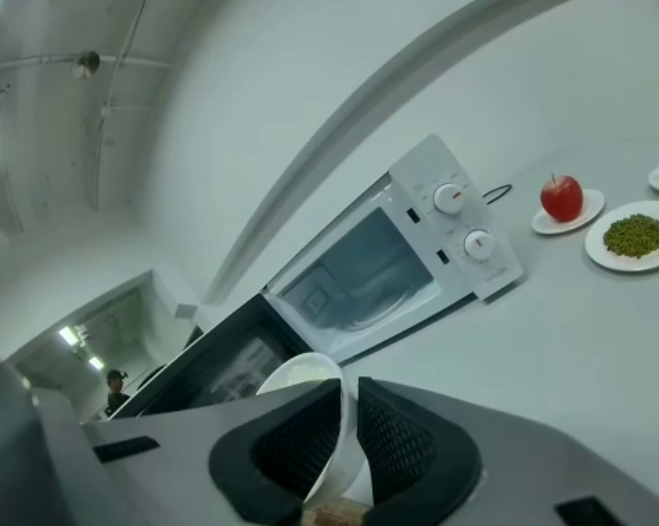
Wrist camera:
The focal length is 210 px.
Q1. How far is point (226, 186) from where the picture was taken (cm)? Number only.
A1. 133.2

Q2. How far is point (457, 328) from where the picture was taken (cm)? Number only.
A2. 27.9

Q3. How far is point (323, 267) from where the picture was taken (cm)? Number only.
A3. 65.1

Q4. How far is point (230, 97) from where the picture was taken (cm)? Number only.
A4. 106.9

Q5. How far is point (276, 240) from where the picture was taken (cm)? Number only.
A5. 150.7

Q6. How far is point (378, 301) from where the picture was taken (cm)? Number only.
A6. 47.8

